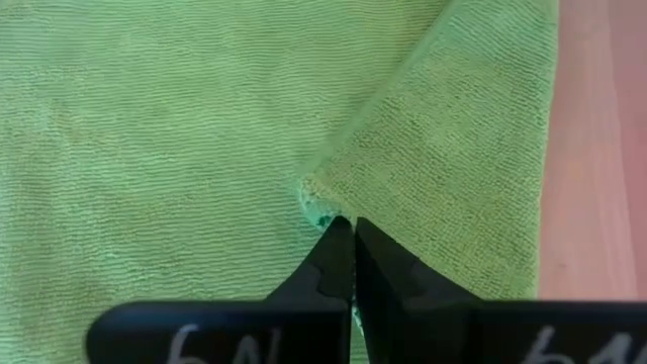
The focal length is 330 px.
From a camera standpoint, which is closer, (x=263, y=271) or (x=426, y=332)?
(x=426, y=332)

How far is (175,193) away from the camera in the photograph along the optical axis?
0.441ft

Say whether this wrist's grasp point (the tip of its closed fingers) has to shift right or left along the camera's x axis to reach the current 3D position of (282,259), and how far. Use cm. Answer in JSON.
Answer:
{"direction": "left", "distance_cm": 2.7}

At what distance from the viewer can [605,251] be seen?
0.476 feet

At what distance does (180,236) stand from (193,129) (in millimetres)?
46

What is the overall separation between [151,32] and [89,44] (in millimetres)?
29

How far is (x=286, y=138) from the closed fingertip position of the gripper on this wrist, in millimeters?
57

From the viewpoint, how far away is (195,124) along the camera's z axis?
14.4 centimetres

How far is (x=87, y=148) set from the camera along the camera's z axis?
137 mm

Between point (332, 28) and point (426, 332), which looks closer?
point (426, 332)

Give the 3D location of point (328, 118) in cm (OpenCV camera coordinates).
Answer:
(0.2, -2.8, 14.7)

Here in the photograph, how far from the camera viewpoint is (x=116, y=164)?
0.444 ft

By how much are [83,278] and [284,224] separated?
0.254ft

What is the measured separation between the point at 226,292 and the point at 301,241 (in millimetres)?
34

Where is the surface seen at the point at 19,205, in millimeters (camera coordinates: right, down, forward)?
(-119, 10, 128)

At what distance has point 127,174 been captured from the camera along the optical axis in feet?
0.441

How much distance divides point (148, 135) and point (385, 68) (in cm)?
11.2

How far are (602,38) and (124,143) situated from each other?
0.246 m

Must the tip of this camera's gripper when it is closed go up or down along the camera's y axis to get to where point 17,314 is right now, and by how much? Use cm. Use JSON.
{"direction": "down", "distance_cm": 3.0}

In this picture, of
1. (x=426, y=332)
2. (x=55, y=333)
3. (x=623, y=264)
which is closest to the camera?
(x=426, y=332)

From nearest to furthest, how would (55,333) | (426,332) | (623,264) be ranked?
(426,332)
(55,333)
(623,264)

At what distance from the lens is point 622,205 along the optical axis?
0.496ft

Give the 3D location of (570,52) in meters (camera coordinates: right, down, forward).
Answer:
(0.132, -0.069, 0.173)

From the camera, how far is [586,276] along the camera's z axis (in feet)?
0.465

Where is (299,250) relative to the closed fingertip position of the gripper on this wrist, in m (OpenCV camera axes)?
(-0.020, 0.009, 0.021)

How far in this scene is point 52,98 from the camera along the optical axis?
0.474 ft

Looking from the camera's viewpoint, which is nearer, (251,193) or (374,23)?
(251,193)
